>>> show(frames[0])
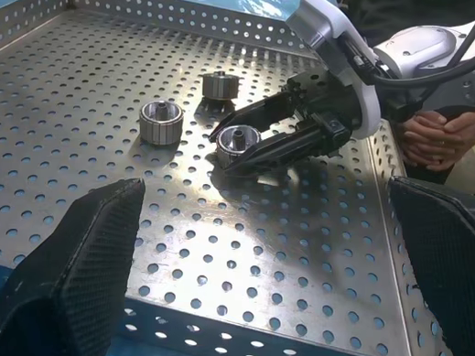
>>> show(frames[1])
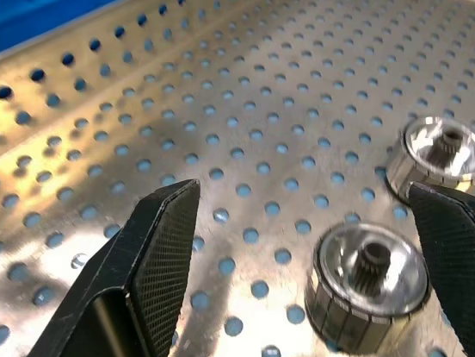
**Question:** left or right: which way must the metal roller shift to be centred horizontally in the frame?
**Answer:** left

